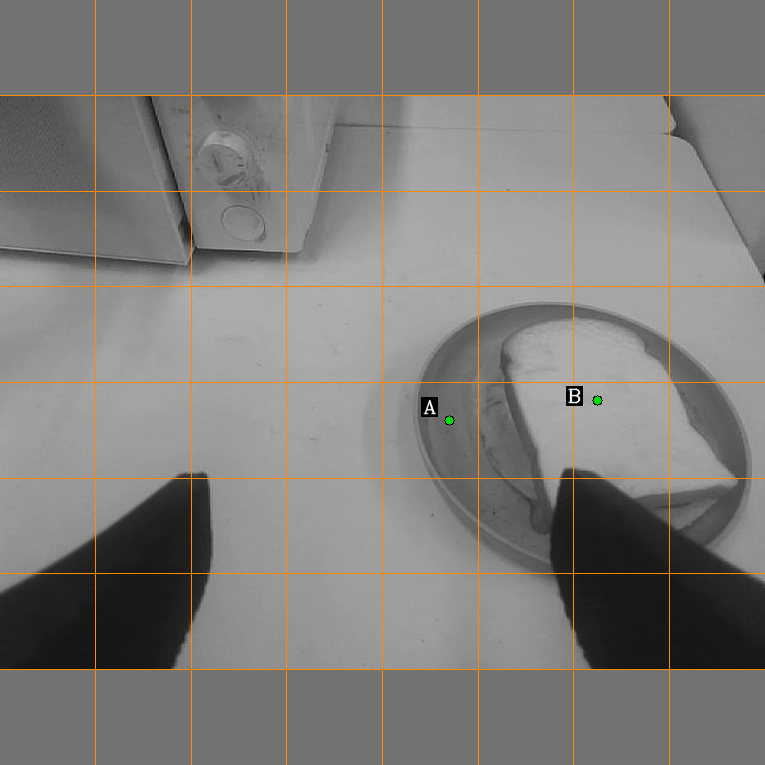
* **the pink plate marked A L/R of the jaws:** Right
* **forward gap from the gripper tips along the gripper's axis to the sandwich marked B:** 234 mm
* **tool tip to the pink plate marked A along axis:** 271 mm
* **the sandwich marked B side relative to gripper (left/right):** Right
